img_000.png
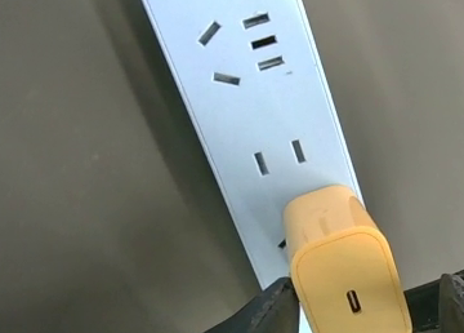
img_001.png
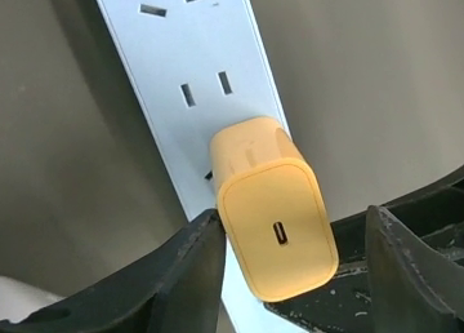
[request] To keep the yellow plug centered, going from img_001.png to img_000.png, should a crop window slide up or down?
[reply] down
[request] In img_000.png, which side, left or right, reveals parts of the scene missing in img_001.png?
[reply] left
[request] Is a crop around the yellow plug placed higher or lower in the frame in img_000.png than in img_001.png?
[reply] lower
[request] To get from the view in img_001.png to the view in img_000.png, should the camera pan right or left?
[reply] left
